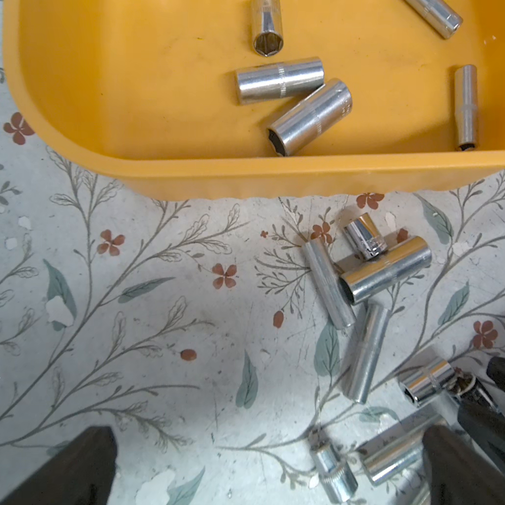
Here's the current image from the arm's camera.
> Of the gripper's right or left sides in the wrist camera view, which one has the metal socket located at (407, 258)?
Right
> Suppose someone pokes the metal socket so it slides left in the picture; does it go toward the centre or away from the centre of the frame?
Toward the centre
